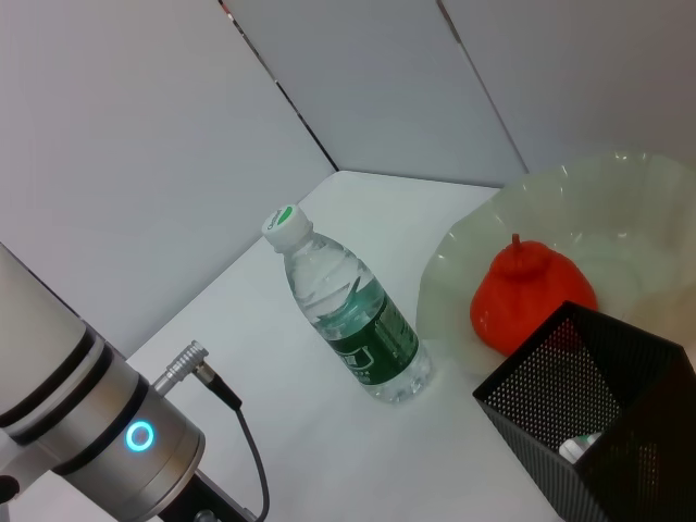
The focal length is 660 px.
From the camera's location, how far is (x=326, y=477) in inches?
19.80

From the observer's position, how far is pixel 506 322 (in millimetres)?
453

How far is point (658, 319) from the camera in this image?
16.39 inches

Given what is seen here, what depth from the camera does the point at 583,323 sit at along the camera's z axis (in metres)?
0.335

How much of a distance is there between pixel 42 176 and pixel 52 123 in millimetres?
65

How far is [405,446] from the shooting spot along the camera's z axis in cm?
48.3

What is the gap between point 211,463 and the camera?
0.600 metres

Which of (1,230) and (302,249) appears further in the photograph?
(1,230)

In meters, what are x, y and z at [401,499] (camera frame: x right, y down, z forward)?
(0.031, 0.161, 0.448)

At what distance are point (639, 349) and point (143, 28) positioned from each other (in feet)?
2.378

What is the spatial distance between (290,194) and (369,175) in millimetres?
129

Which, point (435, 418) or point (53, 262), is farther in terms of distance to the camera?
point (53, 262)

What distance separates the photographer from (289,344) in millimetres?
680

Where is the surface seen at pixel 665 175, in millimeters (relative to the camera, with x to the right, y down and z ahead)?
(219, -62, 472)

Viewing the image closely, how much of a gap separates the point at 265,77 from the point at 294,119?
0.068m

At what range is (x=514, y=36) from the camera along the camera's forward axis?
1.690ft

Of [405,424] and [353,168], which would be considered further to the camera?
[353,168]

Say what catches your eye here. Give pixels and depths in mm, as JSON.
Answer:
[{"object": "bottle", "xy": [350, 321], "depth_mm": 475}, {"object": "plate", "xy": [609, 207], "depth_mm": 518}]
